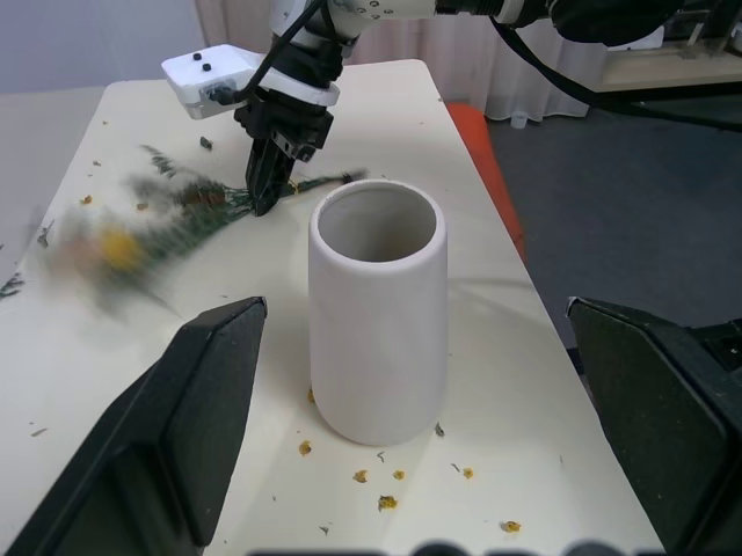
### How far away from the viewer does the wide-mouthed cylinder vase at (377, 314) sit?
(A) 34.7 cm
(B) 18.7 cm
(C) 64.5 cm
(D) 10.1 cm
(B) 18.7 cm

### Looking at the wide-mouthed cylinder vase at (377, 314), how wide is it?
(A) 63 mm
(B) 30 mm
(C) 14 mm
(A) 63 mm

